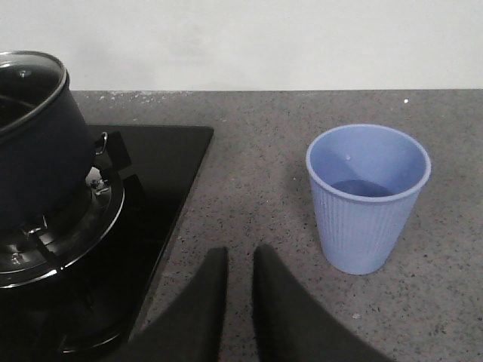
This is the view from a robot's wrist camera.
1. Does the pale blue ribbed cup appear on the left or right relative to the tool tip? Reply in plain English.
In the photo, the pale blue ribbed cup is found to the right of the gripper.
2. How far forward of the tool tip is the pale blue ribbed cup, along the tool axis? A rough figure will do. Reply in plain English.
Counting only the direction the gripper points, the pale blue ribbed cup is ahead of the jaw tips by 177 mm.
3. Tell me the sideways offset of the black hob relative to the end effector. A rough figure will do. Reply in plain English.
The left/right gap between the gripper fingers and the black hob measures 35 mm left.
